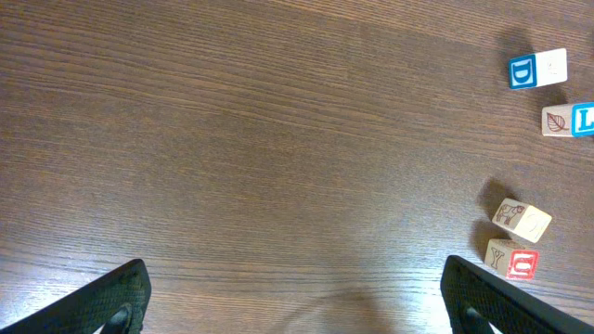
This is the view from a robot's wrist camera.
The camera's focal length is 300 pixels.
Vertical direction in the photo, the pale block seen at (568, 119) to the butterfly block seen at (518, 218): down.
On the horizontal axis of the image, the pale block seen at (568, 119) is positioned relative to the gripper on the right.
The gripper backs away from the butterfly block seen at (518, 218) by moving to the left.
